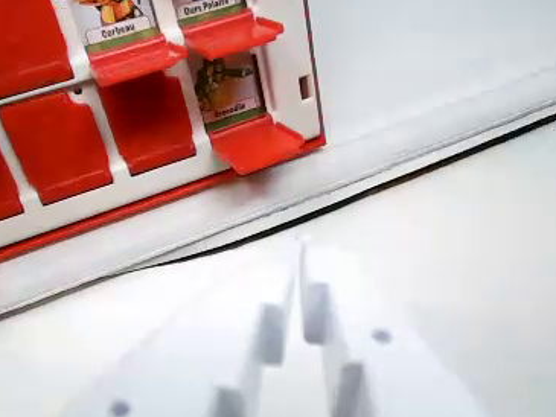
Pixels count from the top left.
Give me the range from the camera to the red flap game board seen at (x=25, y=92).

About 16.4 cm.

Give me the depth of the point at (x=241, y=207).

About 21.3 cm.

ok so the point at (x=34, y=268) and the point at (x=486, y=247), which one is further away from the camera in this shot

The point at (x=486, y=247).

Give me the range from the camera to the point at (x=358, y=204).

About 23.6 cm.

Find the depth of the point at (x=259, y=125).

About 20.3 cm.

